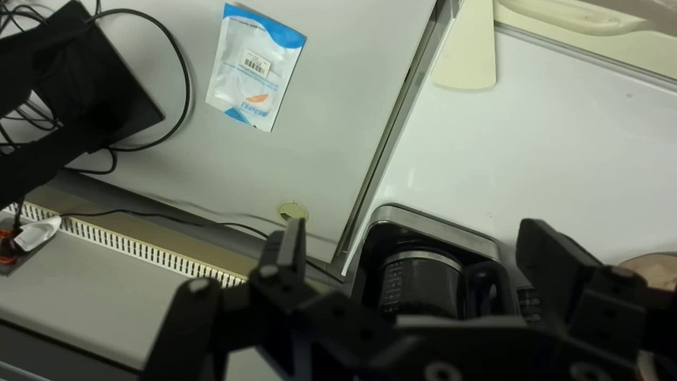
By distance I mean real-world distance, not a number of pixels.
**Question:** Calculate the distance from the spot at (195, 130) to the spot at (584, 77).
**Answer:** 69.8cm

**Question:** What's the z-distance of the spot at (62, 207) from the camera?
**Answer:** 84.0cm

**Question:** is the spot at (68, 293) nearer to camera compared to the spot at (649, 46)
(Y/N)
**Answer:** N

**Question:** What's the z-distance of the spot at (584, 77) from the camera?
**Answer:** 44.3cm

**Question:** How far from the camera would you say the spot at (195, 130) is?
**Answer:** 82.6cm

